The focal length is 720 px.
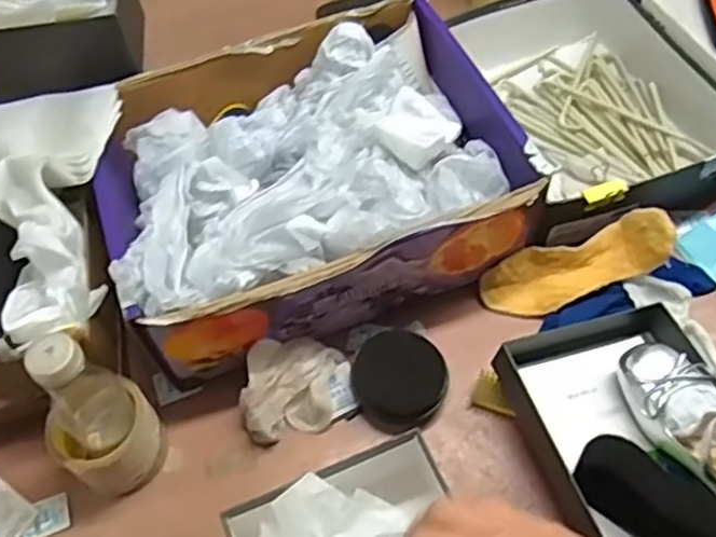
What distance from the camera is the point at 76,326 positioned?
606mm

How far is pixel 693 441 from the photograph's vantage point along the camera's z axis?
62.3cm

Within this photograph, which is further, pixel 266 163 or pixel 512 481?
pixel 266 163

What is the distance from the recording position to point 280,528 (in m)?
0.560

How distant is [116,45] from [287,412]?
1.389ft

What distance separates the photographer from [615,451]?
0.582 meters

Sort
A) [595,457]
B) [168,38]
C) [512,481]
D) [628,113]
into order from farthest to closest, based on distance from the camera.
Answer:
[168,38] > [628,113] > [512,481] > [595,457]

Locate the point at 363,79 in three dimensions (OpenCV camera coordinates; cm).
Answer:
(0.6, -19.7, 74.8)

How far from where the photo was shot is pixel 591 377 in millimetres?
684

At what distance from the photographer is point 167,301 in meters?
0.619

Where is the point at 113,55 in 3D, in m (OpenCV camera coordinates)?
(-0.260, -0.226, 0.757)

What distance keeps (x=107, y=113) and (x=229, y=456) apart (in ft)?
1.156

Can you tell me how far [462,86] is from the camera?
76.3 centimetres

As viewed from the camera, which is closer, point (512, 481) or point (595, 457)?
point (595, 457)

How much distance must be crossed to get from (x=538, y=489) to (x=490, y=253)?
0.746 ft

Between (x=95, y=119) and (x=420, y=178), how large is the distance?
32.3cm

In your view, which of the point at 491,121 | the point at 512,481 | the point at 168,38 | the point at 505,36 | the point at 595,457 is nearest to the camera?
the point at 595,457

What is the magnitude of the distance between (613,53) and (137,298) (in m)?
0.683

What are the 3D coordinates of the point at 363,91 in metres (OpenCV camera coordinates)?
(0.006, -0.186, 0.752)

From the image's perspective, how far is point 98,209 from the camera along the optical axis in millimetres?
684

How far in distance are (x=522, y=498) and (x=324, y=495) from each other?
0.213 meters

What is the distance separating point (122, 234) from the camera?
27.62 inches

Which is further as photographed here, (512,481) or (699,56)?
(699,56)
